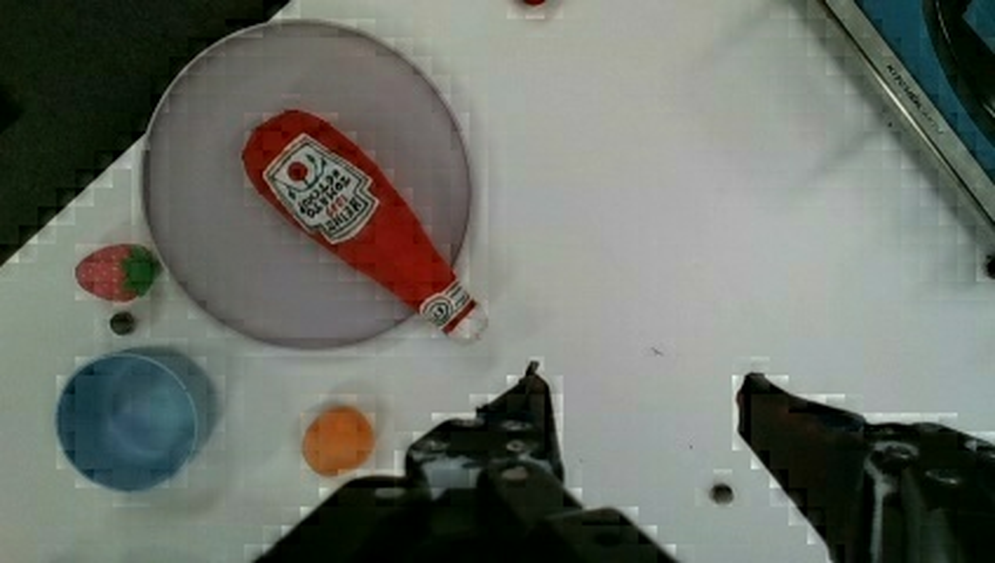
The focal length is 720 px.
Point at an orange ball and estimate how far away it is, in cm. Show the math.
Pixel: (336, 442)
Edges: (303, 439), (374, 439)
Size in pixels = 374 - 303 = 71 px
Real size ≈ 5.1 cm
Depth = focal length × real size / size in pixels = 720 × 5.1 / 71 = 51.7 cm
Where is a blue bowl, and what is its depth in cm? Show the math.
Pixel: (127, 416)
Edges: (136, 348), (136, 489)
Size in pixels = 489 - 348 = 141 px
Real size ≈ 9.9 cm
Depth = focal length × real size / size in pixels = 720 × 9.9 / 141 = 50.6 cm
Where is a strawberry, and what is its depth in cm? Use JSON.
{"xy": [113, 273], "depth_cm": 50.9}
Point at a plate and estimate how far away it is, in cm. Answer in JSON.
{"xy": [212, 153], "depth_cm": 53.0}
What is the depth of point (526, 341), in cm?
54.3
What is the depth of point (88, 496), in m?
0.537
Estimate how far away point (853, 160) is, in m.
0.549
